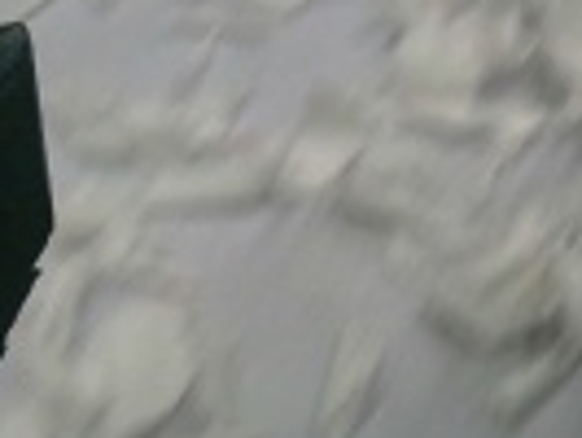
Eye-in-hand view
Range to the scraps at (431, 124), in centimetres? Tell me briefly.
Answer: The camera sees the scraps at (431, 124) at a depth of 23.1 centimetres.
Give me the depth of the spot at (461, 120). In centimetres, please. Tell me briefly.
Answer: The depth of the spot at (461, 120) is 23.1 centimetres.
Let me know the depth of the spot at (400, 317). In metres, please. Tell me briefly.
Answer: In camera coordinates, the spot at (400, 317) has a depth of 0.203 metres.
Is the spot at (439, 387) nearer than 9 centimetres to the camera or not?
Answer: nope
